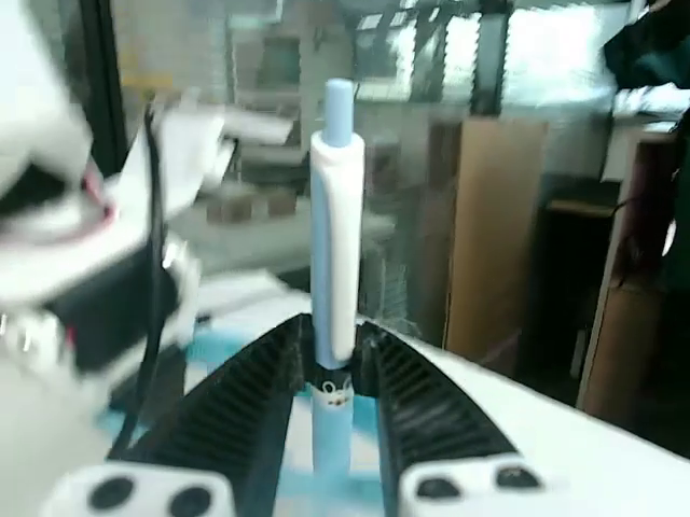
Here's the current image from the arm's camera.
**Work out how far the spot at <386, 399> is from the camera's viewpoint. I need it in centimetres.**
Approximately 9.9 cm.

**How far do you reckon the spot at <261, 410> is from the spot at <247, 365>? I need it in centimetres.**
I get 1.6 cm.

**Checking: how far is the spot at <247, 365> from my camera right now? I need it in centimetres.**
I'd say 10.9 cm.

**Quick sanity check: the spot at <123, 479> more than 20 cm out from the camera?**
no

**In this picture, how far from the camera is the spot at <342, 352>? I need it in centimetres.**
Around 12.8 cm.

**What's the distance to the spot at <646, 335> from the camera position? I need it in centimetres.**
About 119.6 cm from the camera.

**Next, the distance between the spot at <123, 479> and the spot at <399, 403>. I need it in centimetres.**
Approximately 5.0 cm.

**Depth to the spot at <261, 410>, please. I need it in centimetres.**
The depth is 9.6 cm.

